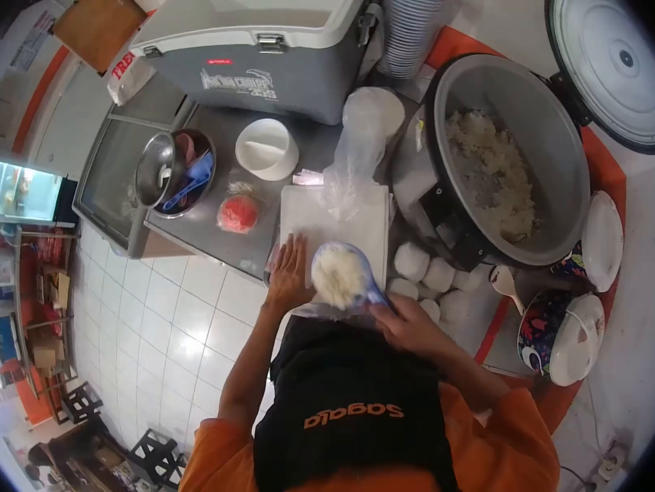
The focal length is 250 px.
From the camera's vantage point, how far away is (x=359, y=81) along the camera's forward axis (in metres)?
0.493

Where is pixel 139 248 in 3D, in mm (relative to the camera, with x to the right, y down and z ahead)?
(-613, 7, 656)

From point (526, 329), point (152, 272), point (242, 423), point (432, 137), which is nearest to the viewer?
point (432, 137)

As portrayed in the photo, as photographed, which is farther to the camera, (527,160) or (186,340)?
(186,340)

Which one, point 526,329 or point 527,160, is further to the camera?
point 526,329

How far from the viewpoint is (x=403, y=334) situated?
1.066 ft

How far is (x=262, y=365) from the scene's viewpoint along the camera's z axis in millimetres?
443

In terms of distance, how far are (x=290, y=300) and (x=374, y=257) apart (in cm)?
21.0

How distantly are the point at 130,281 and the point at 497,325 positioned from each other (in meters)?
2.207

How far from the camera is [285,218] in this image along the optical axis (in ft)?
1.962

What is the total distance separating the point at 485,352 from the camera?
571 mm

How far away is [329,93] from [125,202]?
2.650ft

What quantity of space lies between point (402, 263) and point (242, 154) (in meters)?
0.436

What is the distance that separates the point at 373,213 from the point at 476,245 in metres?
0.306

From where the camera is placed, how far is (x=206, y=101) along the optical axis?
602mm

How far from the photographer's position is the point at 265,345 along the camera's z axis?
0.462 metres

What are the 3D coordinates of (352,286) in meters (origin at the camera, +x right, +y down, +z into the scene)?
(0.037, 0.059, 0.361)

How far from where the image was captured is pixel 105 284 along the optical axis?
4.915 ft

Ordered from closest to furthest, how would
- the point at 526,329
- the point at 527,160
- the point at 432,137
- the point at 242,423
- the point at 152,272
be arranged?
the point at 432,137, the point at 242,423, the point at 527,160, the point at 526,329, the point at 152,272

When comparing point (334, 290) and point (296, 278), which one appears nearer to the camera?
point (334, 290)

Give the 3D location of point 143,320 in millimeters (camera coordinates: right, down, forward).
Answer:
(-1403, 577, 1483)

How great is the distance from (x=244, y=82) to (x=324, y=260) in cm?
41.2

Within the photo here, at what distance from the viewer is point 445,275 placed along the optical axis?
557mm
